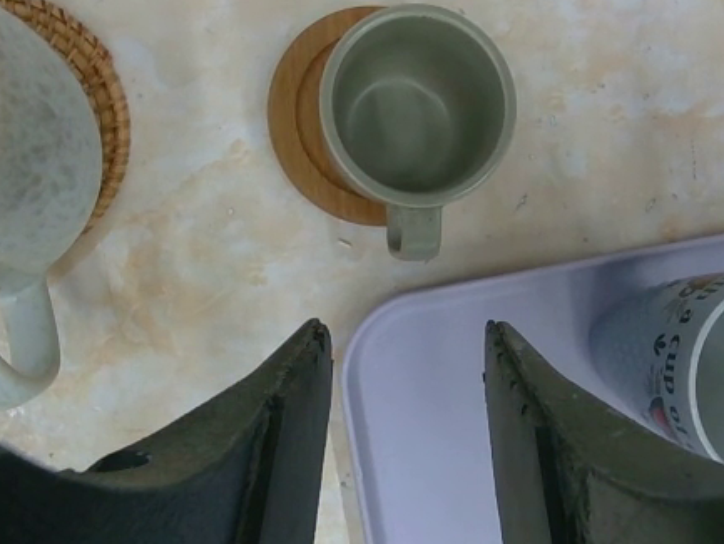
[request] Taking depth into account, what's the distance between point 542,541 and point 24,280? No need to be exact.
[reply] The distance is about 19 centimeters.
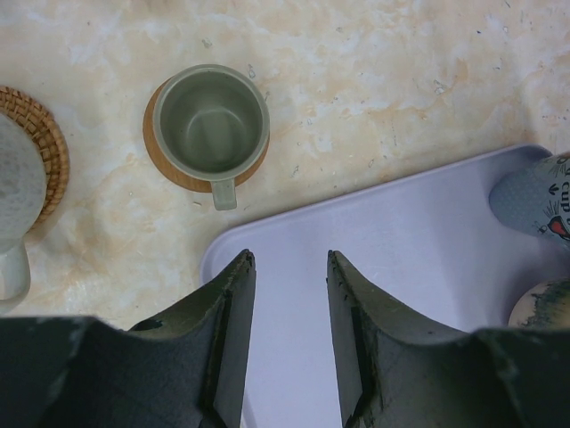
[request] Taking depth into account, what's the distance between point 166,195 and point 495,168? No need to be exact.
[reply] The distance is about 27 centimeters.
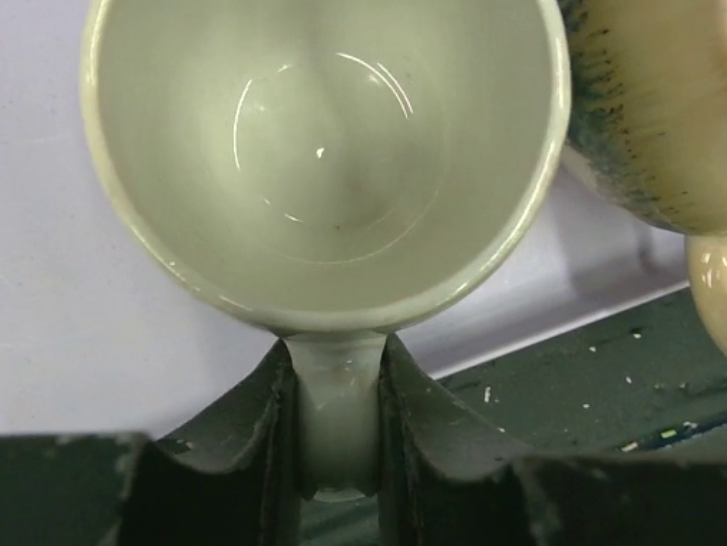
[request] Taking depth into account, what's the distance between point 428,205 and point 592,149? No need to be exact.
[reply] The distance is about 4 centimeters.
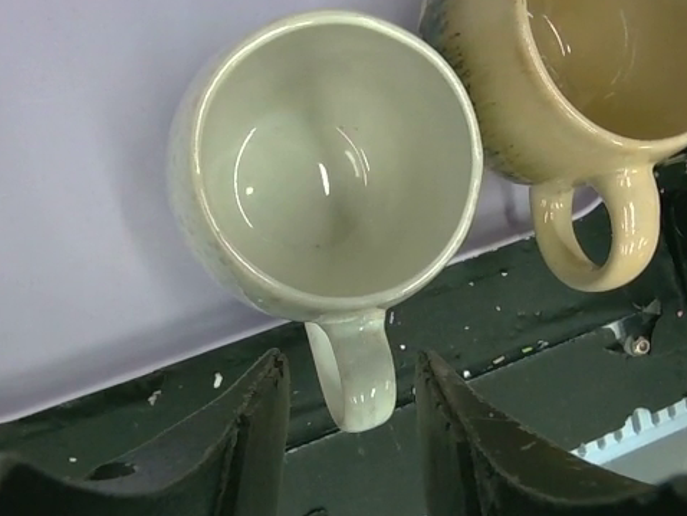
[request] Taking depth into account, what's the distance between point 584,108 and point 529,176? No need to be exact.
[reply] The distance is about 5 centimeters.
